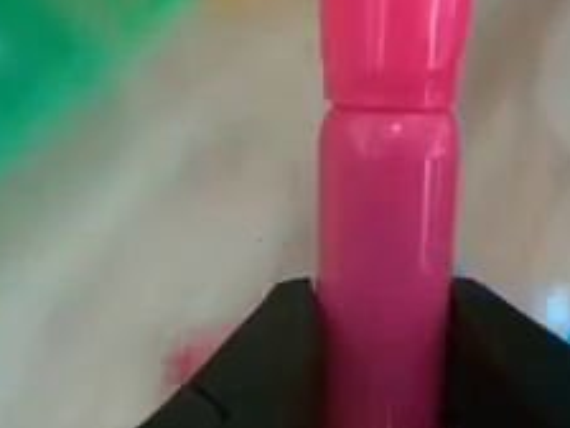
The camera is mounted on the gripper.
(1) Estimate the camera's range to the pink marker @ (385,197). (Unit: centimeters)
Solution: Its depth is about 8.9 cm.
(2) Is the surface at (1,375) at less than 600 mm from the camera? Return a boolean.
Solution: true
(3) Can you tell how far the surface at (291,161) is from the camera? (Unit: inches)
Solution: About 12.5 in from the camera.
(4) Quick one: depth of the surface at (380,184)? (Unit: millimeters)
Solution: Approximately 89 mm.
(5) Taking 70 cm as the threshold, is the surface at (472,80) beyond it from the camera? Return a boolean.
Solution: false
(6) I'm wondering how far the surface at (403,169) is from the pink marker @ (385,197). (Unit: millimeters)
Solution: About 4 mm.
